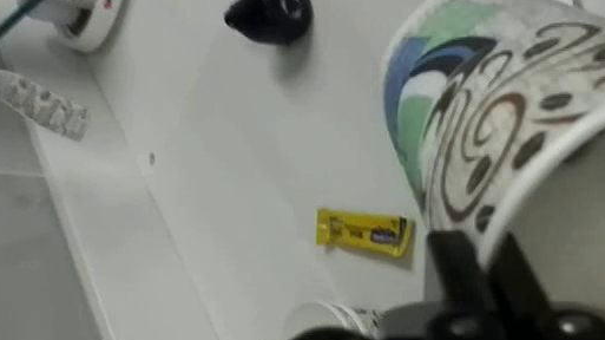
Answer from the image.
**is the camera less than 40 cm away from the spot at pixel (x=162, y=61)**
No.

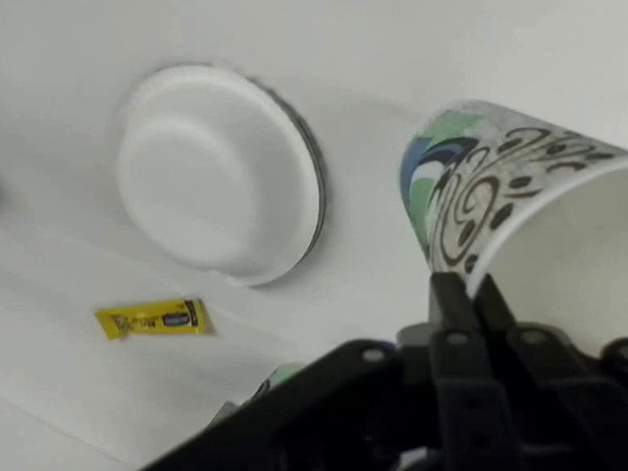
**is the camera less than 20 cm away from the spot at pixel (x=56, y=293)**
No.

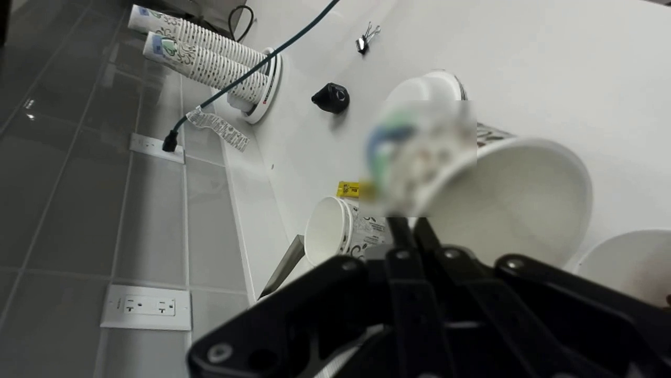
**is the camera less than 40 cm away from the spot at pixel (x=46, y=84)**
No.

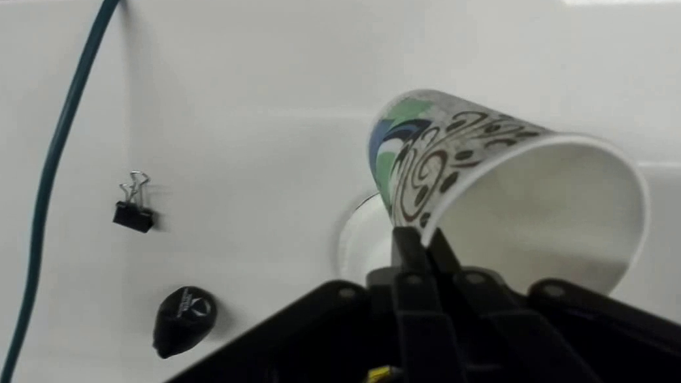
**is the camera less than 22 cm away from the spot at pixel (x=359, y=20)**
No.

